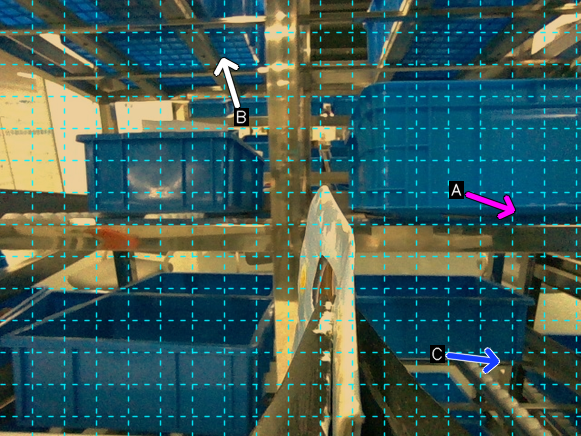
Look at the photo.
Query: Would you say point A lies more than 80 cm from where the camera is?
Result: nope
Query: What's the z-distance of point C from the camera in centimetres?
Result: Around 96.7 cm.
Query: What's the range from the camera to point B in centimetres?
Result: Its depth is about 90.3 cm.
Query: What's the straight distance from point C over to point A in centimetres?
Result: About 68.2 cm, straight-line.
